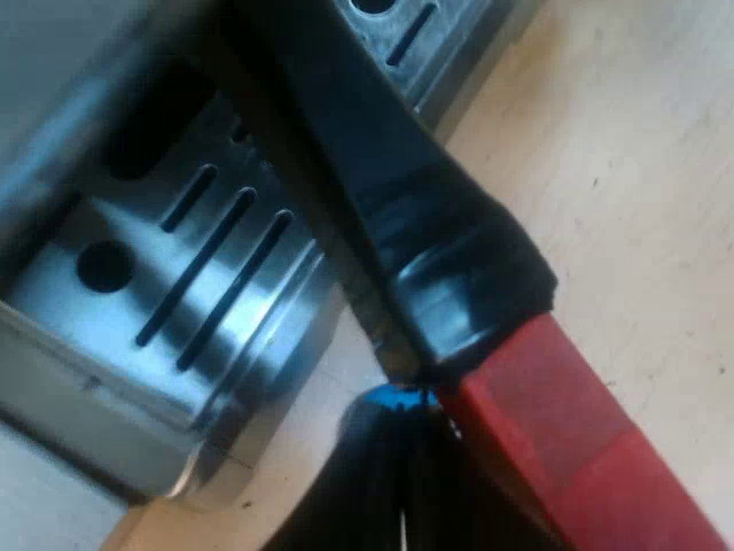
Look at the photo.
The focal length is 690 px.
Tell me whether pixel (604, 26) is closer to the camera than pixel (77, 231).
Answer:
no
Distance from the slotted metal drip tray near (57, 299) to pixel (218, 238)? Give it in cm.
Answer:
5.6
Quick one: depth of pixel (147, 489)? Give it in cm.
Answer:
22.3
